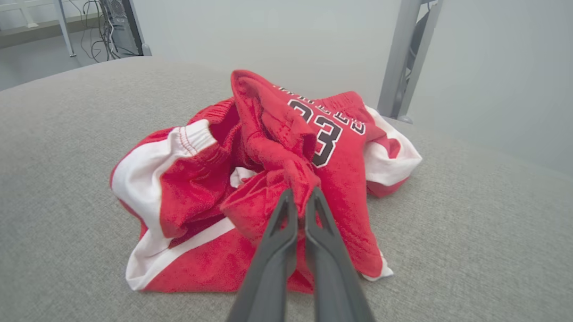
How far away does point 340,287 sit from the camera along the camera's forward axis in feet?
0.200

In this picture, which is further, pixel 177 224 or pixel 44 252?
pixel 44 252

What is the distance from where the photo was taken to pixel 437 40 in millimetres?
498

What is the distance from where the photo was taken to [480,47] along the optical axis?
1.507 ft

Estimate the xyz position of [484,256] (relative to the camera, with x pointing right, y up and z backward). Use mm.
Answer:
(129, -63, -161)

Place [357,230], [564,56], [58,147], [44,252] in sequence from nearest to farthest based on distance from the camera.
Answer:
1. [357,230]
2. [44,252]
3. [58,147]
4. [564,56]

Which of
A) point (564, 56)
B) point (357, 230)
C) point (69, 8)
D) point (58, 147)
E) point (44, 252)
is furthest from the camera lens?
point (69, 8)

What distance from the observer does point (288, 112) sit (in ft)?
0.453

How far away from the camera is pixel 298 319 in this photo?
0.134 metres

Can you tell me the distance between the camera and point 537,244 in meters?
0.169

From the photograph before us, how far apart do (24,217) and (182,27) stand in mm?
868

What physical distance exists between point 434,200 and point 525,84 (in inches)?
16.63

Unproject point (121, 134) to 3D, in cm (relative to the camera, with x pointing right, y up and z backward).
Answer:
(-17.1, 2.8, -28.0)

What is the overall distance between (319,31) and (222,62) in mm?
376

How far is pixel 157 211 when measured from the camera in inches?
5.30

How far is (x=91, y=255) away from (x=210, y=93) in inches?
10.09

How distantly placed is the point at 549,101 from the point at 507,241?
43.1cm

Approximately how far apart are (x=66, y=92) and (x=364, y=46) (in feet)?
1.784

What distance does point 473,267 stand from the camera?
0.507 feet

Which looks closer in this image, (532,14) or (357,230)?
(357,230)

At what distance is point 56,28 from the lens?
1.484 m

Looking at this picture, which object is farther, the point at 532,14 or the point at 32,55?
the point at 32,55

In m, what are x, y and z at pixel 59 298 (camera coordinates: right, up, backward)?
(-0.133, -0.081, -0.150)
